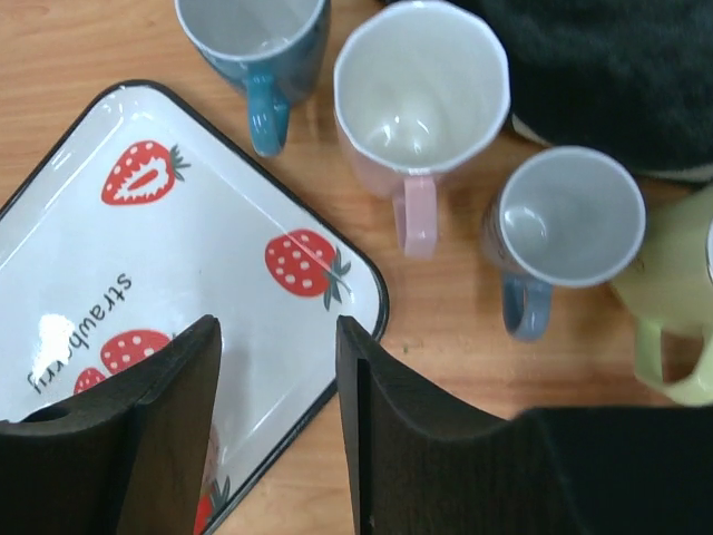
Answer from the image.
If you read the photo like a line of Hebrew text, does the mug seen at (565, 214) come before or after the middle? before
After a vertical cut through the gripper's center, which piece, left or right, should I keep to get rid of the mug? left
